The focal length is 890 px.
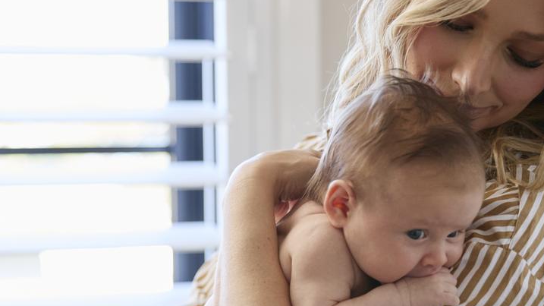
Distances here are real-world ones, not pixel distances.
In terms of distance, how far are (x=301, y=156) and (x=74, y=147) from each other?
3.69ft

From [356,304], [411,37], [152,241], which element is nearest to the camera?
[356,304]

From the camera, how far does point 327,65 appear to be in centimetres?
208

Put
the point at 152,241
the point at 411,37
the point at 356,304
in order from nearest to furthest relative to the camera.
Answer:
the point at 356,304
the point at 411,37
the point at 152,241

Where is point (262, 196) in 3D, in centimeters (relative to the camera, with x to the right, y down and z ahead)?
(-1, 5, 97)

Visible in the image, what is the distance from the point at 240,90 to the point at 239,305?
1228 mm

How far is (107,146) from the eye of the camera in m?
2.08

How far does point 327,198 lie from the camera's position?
905 mm

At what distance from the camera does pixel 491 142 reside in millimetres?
988

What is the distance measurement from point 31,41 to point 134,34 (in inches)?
8.5

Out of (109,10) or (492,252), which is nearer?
(492,252)

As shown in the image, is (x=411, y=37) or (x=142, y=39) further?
(x=142, y=39)

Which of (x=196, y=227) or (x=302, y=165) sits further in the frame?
(x=196, y=227)

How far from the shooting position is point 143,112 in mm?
1953

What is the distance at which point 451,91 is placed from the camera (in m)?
0.96

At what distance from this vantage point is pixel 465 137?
2.83 ft

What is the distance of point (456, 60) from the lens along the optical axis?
96cm

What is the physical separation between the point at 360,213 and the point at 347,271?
0.19 ft

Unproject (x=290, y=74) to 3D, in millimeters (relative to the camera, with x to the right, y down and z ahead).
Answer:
(42, -178, 2033)

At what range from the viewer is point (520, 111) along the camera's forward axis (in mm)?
1039

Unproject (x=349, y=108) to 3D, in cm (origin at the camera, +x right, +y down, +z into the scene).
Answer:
(8, -5, 92)

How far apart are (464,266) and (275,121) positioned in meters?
1.22

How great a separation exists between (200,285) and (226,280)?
33 cm
